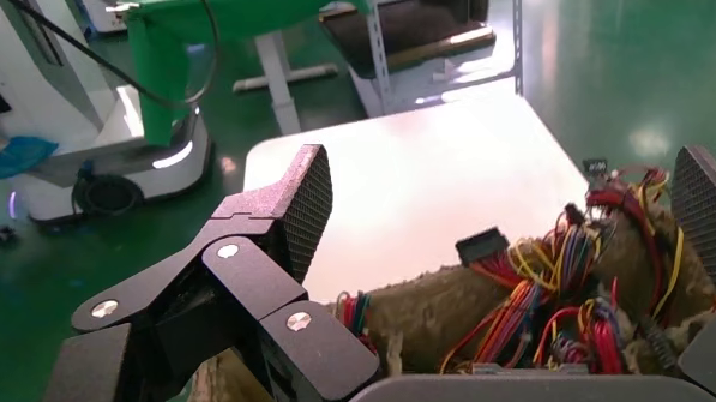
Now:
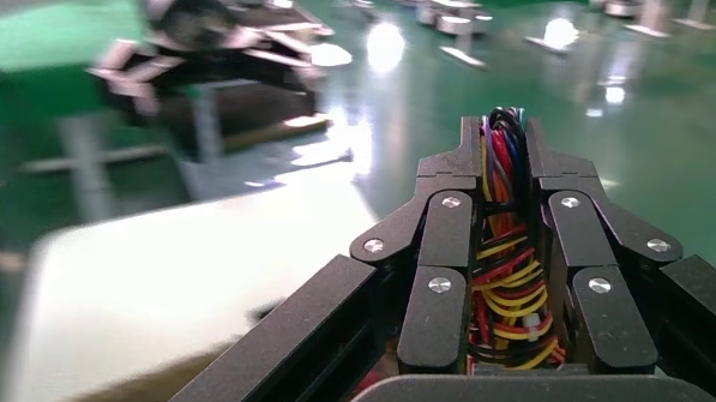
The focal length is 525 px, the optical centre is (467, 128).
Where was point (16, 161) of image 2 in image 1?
[221, 79]
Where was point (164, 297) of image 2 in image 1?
[353, 207]
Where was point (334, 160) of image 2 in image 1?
[498, 76]
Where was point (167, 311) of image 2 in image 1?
[356, 221]
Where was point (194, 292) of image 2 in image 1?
[379, 204]
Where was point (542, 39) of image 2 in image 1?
out of view
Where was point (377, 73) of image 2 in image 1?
out of view
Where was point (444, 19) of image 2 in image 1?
out of view
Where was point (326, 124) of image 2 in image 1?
[489, 39]
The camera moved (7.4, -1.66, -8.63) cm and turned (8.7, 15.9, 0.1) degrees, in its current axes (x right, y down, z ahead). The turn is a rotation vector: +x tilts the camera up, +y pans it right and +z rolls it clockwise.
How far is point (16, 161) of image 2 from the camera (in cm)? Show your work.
In image 1: (221, 79)
Lens distortion: small
Corrected for the turn = (221, 79) rotated by (-8.7, -15.9, -0.1) degrees = (12, 158)
Disparity in x = 12 − 16 = -4 px, too small to triangulate
Estimated depth ≈ 229.4 cm
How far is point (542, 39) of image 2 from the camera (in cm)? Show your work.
In image 1: out of view, so can't triangulate
Estimated depth ≈ 438.7 cm
